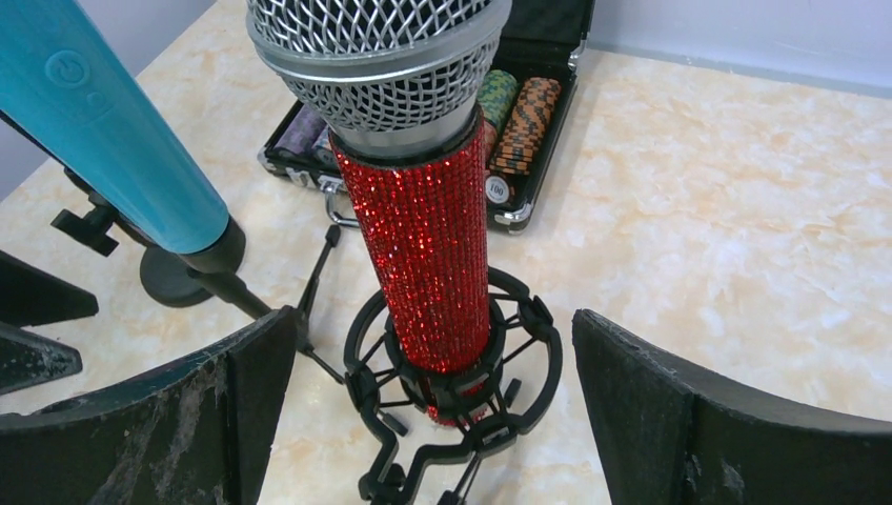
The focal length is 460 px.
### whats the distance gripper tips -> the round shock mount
6.0 centimetres

